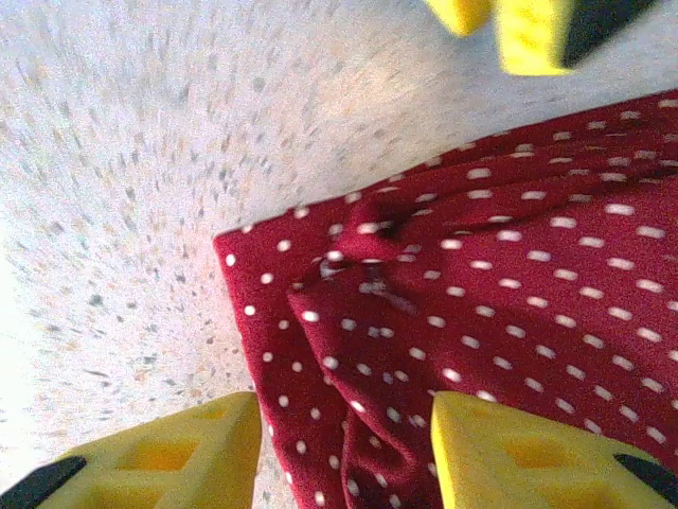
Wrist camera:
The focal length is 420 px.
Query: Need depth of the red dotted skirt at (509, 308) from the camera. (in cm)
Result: Around 13.6 cm
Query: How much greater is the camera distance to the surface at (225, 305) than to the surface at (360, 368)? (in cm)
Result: Around 2.0 cm
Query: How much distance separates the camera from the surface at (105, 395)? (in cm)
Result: Around 13.9 cm
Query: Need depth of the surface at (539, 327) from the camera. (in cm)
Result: Around 13.6 cm
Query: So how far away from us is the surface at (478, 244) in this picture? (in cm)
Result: Around 13.4 cm
